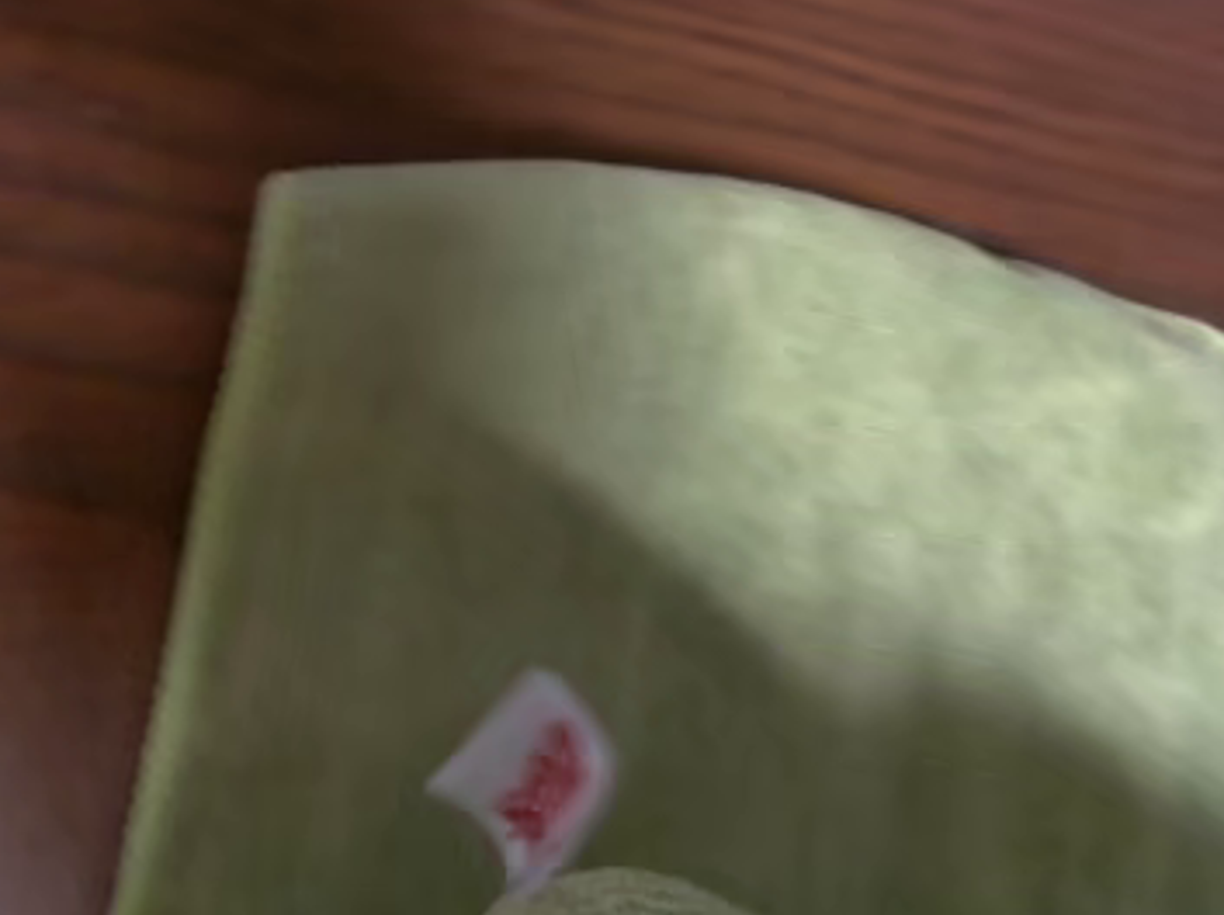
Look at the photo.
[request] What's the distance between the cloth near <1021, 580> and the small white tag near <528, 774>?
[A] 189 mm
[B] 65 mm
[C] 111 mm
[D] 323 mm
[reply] [C]
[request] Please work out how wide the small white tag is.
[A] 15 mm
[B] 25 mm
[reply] [B]
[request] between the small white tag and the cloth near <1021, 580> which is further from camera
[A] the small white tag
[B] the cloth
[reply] [B]
